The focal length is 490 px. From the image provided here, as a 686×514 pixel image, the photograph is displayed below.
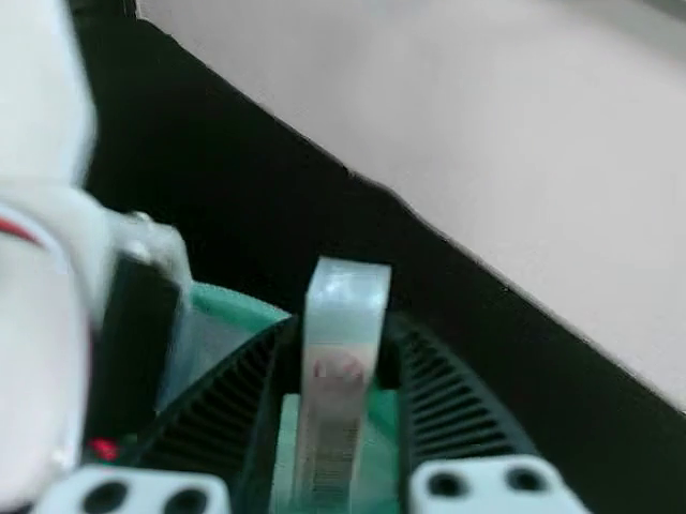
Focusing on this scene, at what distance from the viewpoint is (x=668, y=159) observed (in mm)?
268

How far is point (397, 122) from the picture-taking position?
37.4cm

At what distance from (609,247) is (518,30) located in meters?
0.154

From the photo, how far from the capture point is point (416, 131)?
367mm

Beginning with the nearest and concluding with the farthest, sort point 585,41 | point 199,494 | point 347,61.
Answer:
point 199,494 < point 585,41 < point 347,61

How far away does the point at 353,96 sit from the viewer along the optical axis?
15.13 inches

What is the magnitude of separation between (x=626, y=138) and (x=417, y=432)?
257 mm

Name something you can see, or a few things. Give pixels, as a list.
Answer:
- pouch [230,312]

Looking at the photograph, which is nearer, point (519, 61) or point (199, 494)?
point (199, 494)

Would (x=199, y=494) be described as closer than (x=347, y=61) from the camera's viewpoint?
Yes

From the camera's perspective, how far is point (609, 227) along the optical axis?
316 millimetres

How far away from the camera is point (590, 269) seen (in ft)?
1.133

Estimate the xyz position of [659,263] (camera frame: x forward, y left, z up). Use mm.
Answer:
(308, -201, -8)

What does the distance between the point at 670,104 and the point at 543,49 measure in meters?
0.072

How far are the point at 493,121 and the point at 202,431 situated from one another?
0.956 feet

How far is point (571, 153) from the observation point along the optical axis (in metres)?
0.303

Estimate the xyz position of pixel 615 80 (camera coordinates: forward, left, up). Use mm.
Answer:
(262, -148, 92)

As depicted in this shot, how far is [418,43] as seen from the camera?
32.2cm
